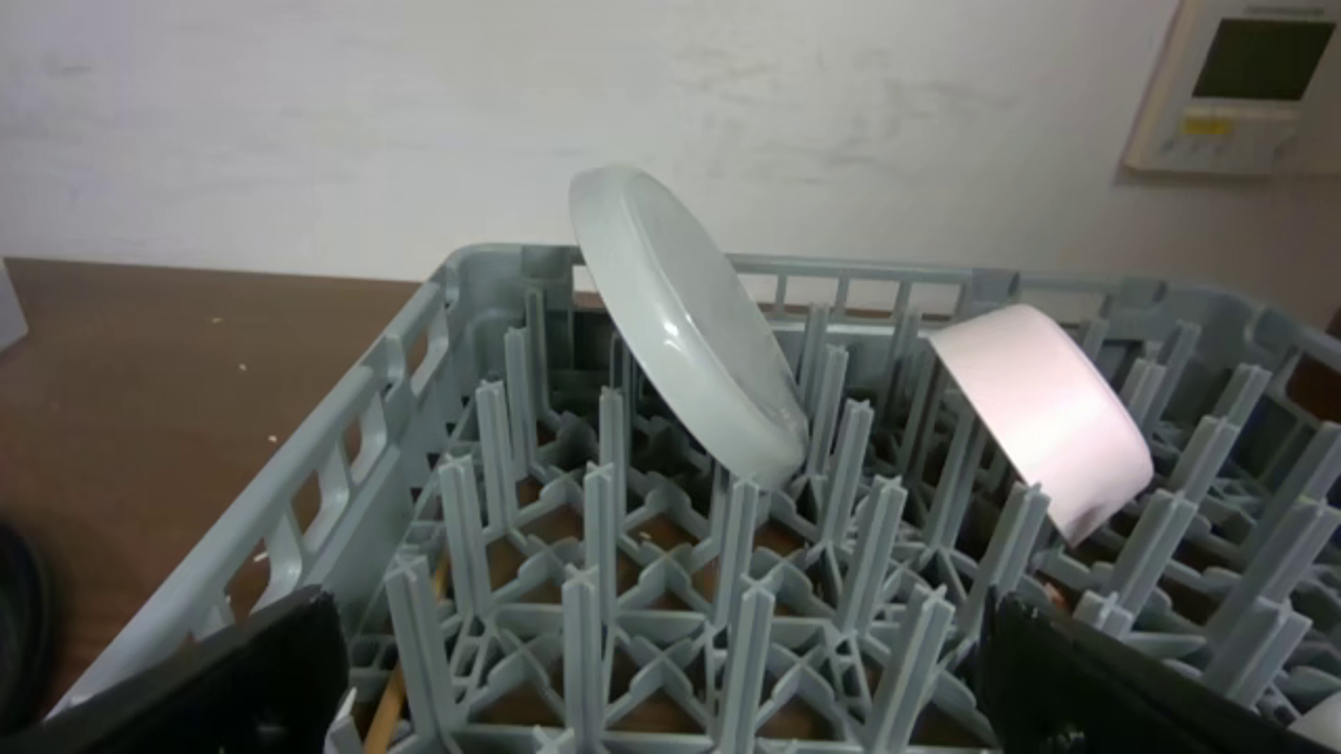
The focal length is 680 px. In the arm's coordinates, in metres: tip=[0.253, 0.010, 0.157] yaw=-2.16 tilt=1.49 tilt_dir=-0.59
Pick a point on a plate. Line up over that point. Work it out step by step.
Plate: at (682, 315)
Going straight down, the gripper lands: below the image
Gap right in the image ≈ 0.007 m
Gap up in the image ≈ 0.177 m
Image right, in the arm's axes = (cos(yaw), sin(yaw)) = (cos(-2.16), sin(-2.16)) = (-0.556, -0.831)
Image up, in the arm's axes = (-sin(yaw), cos(yaw)) = (0.831, -0.556)
Move = gap right × image right + gap up × image up = 0.007 × (-0.556, -0.831) + 0.177 × (0.831, -0.556) = (0.143, -0.104) m
Target = tip + move = (0.253, 0.010) + (0.143, -0.104) = (0.396, -0.094) m
Distance to move = √(0.143² + (-0.104)²) = 0.177 m
Lined up to begin with (within 0.02 m)? 0.177 ≥ 0.02, so no
